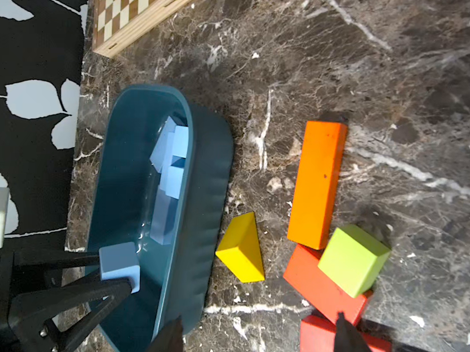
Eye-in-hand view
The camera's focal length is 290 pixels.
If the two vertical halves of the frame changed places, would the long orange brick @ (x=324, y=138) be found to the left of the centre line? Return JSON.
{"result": "yes"}

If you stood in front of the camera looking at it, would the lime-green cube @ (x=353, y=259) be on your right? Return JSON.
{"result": "no"}

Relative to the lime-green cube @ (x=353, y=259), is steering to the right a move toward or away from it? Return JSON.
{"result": "toward"}

